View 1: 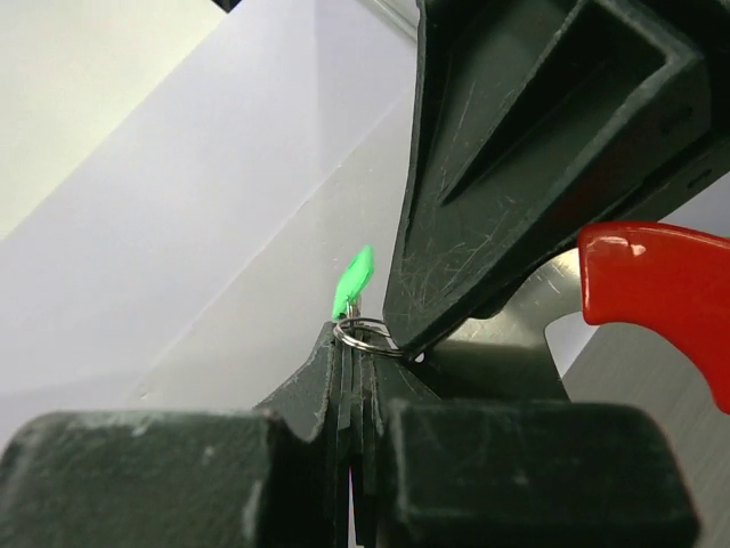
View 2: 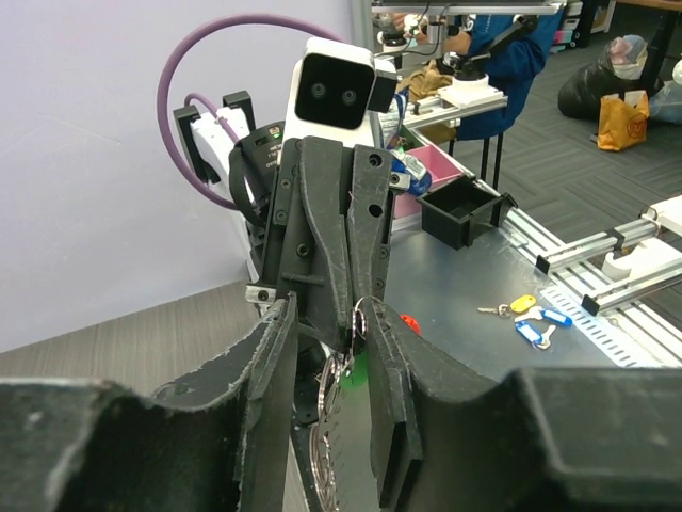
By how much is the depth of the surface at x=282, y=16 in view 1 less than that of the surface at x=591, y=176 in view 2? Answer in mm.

1595

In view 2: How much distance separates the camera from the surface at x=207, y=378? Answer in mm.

79

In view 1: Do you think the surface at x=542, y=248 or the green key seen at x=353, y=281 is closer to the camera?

surface at x=542, y=248

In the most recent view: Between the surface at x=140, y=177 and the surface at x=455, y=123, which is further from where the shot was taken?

surface at x=455, y=123

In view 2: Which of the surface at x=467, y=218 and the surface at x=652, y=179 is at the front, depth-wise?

surface at x=467, y=218

